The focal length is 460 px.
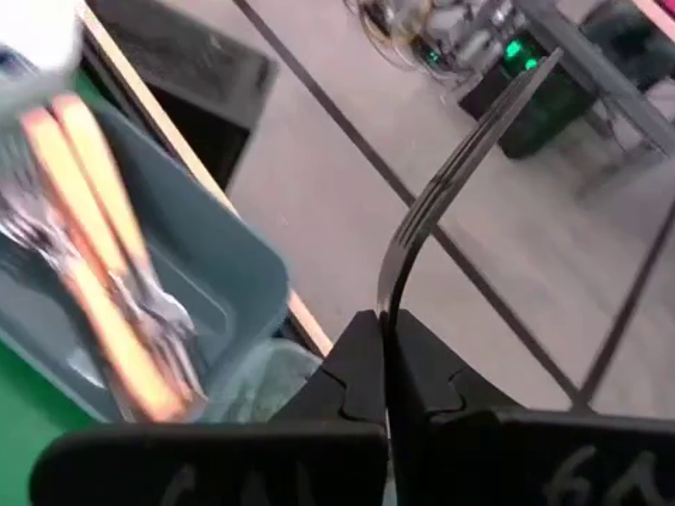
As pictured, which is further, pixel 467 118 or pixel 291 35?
pixel 467 118

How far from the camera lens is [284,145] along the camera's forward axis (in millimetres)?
1728

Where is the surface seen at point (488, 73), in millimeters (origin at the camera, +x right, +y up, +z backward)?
(786, 935, -2390)

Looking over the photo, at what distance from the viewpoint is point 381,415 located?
6.1cm

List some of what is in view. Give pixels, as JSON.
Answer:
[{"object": "fork", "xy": [464, 163]}]

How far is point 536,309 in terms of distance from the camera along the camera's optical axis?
1.93 meters

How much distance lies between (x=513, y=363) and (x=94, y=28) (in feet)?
5.50

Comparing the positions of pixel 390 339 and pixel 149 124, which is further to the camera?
pixel 149 124

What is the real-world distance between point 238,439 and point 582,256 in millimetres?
2617

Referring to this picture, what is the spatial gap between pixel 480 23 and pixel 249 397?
9.078ft

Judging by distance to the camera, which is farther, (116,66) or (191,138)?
(191,138)

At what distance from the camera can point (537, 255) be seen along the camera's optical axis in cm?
215.0

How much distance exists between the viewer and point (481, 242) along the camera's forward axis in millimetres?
1996

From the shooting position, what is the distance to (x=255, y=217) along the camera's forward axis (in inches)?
58.66

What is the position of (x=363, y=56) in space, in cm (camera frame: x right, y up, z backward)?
(13.1, 100.0, -232.7)

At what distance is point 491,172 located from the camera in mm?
2339

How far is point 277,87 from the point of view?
1.88 metres

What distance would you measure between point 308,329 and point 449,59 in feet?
8.89
